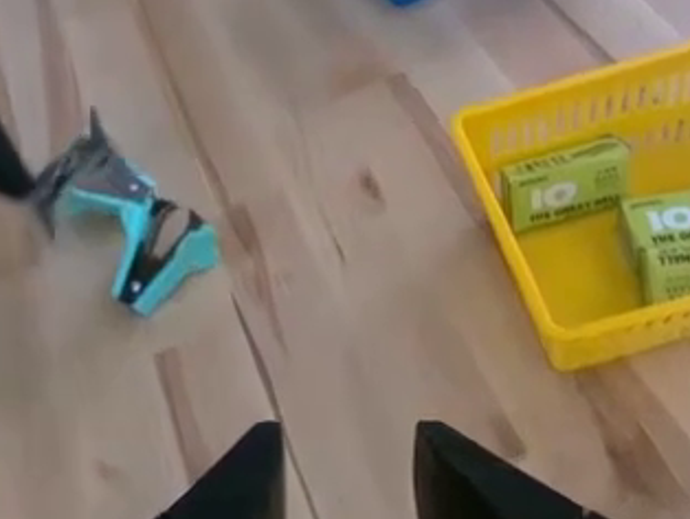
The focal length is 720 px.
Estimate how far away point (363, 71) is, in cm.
39.4
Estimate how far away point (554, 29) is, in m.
0.38
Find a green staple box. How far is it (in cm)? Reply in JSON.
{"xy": [561, 185], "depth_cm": 30.4}
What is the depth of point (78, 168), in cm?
37.9
